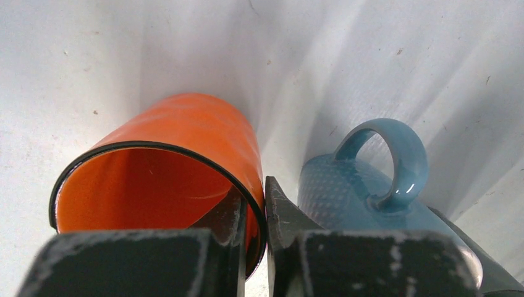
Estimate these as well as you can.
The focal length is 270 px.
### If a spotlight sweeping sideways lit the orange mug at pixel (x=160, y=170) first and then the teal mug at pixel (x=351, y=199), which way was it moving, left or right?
right

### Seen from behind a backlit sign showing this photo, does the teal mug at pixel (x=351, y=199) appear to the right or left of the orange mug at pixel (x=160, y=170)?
left

